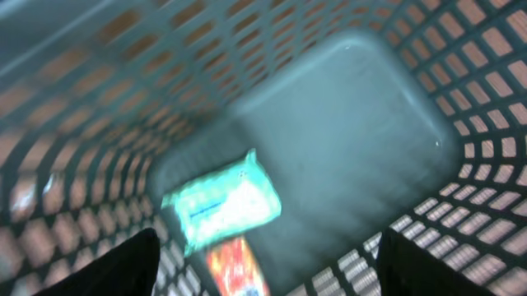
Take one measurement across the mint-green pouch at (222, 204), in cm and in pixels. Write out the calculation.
True size ~ 11.7 cm
Endpoints: (181, 225), (270, 180)
Apparent size = sqrt((270 - 181)**2 + (225 - 180)**2) = 100 px
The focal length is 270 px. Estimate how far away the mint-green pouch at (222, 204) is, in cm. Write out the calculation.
Distance = focal length * true size / apparent size = 270 * 11.7 / 100 = 31.6 cm
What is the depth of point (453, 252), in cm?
22.0
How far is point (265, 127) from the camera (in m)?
0.343
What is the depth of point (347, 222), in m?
0.329
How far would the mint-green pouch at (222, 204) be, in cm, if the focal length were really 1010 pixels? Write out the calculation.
Distance = focal length * true size / apparent size = 1010 * 11.7 / 100 = 118.2 cm
